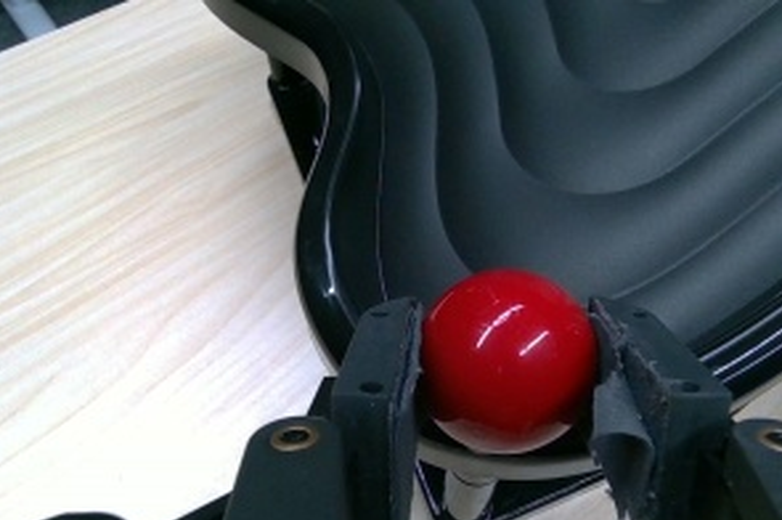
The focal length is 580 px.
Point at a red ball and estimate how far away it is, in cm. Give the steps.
Position in the image: (507, 356)
Opposite edges: (508, 269), (508, 455)
Span in pixels = 455 − 269 = 186 px
Real span ≈ 3.1 cm
Depth = focal length × real span ÷ span in pixels = 580 × 3.1 ÷ 186 = 9.7 cm
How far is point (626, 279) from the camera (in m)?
0.133
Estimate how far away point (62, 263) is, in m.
0.269
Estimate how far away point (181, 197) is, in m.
0.291
